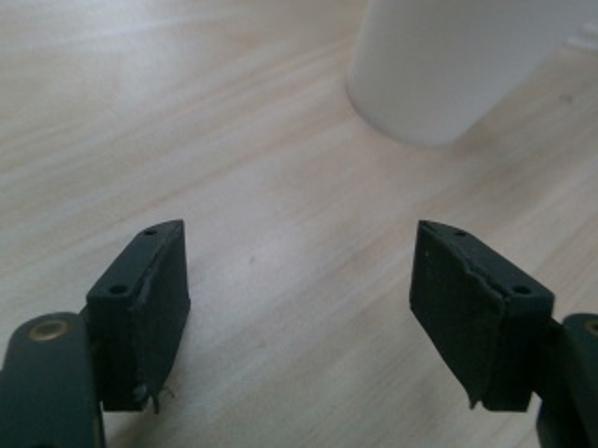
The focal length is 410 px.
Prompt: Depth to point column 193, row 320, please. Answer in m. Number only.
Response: 0.107

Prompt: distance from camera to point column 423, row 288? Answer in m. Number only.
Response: 0.097

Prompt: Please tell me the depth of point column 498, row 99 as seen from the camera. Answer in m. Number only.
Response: 0.145

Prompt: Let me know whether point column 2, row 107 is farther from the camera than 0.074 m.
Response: Yes

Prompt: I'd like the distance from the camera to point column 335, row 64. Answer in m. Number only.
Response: 0.173

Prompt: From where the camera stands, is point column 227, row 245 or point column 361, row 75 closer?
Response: point column 227, row 245

